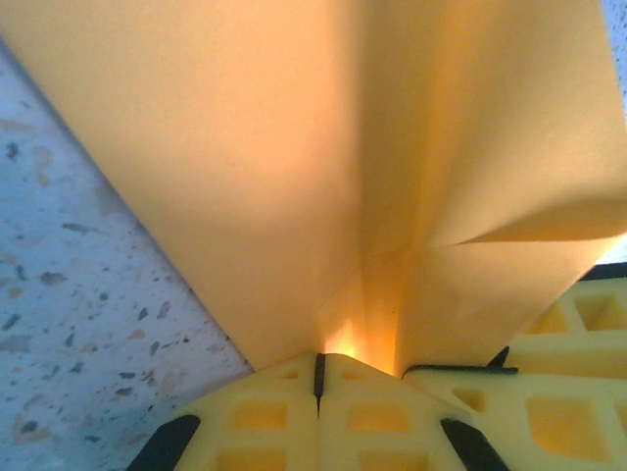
Q: Would a move to the left bring the gripper in line with the orange-yellow paper sheet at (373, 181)? (yes/no)
A: no
Q: How far should I advance the hand so its fingertips are level with the orange-yellow paper sheet (mm)?
A: 10
Q: Does the robot need to move its hand up or down, as its camera sees things, to point at the orange-yellow paper sheet?
A: up
